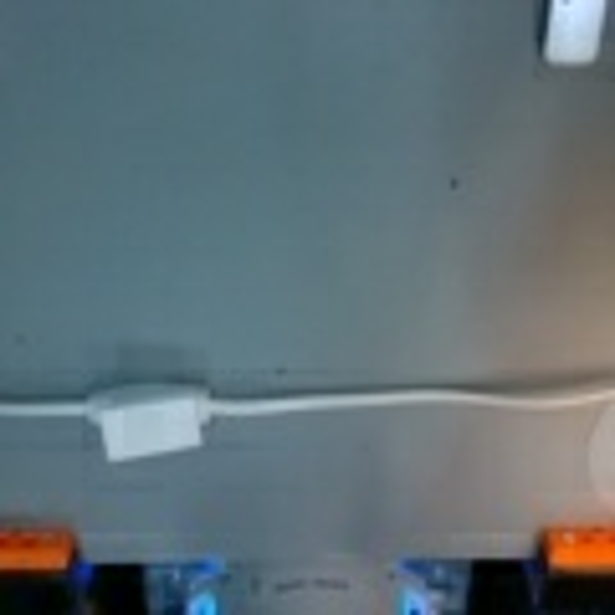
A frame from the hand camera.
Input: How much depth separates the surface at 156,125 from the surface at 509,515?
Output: 11.0 cm
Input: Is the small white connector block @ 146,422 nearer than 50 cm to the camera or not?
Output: yes
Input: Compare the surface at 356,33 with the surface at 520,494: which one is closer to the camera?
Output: the surface at 356,33
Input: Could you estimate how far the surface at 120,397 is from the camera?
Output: 37.4 cm
